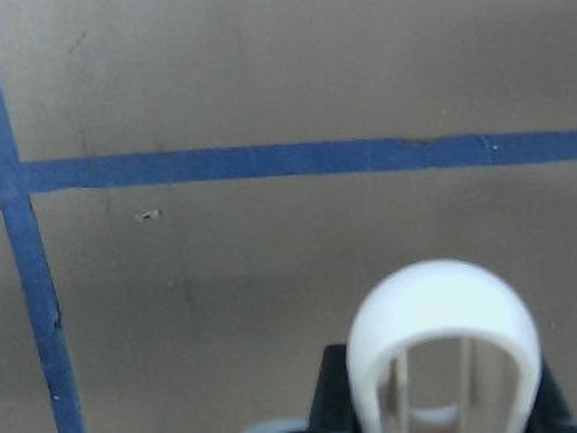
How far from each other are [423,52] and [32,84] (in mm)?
115

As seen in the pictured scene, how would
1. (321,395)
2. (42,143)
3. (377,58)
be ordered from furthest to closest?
(42,143)
(377,58)
(321,395)

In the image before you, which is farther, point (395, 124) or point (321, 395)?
point (395, 124)

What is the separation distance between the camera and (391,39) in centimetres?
20.8

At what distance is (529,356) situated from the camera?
0.12 metres

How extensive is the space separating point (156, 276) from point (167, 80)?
6.2cm

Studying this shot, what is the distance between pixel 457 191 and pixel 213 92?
78mm

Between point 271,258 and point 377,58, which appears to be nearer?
point 377,58

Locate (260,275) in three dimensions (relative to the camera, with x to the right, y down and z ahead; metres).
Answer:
(-0.009, 0.018, 0.235)

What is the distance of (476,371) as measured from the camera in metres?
0.14

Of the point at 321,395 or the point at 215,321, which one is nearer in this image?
the point at 321,395

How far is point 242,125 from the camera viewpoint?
0.728ft

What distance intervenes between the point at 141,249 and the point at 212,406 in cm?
5.8

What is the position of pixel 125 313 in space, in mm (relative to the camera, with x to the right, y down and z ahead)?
(-52, 31, 246)

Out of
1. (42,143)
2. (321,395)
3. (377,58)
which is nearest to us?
(321,395)

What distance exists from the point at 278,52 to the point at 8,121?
0.08m

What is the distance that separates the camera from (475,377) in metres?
0.14

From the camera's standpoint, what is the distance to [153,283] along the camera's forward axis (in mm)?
241

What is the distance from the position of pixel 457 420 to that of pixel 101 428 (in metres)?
0.15

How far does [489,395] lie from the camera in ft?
0.43

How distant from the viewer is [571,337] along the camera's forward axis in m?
0.23

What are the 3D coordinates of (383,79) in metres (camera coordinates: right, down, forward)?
(0.027, -0.040, 0.212)

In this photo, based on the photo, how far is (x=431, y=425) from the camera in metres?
0.15
